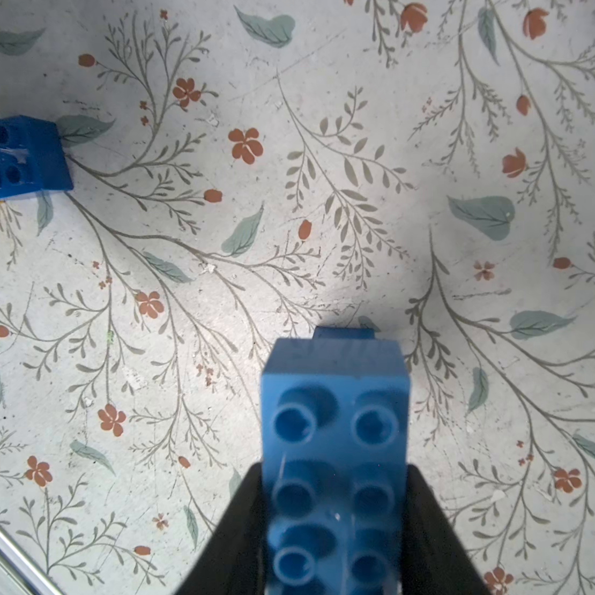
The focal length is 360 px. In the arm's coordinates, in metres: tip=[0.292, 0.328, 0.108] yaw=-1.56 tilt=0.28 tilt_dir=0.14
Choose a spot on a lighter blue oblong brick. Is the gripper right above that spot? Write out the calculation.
Lighter blue oblong brick: pixel (333, 410)
Where the gripper would land: (339, 484)
Offset right in the image ≈ -0.001 m
Offset up in the image ≈ 0.031 m
Image right, in the arm's axes = (cos(yaw), sin(yaw)) = (cos(-1.56), sin(-1.56)) = (0.011, -1.000)
Image up, in the arm's axes = (-sin(yaw), cos(yaw)) = (1.000, 0.011)
Move = offset right · image right + offset up · image up = -0.001 · (0.011, -1.000) + 0.031 · (1.000, 0.011) = (0.031, 0.001) m
New position = tip + move = (0.292, 0.328) + (0.031, 0.001) = (0.323, 0.329) m
Distance to move = √(0.031² + 0.001²) = 0.031 m
Lined up (within 0.02 m)? 0.031 ≥ 0.02, so no
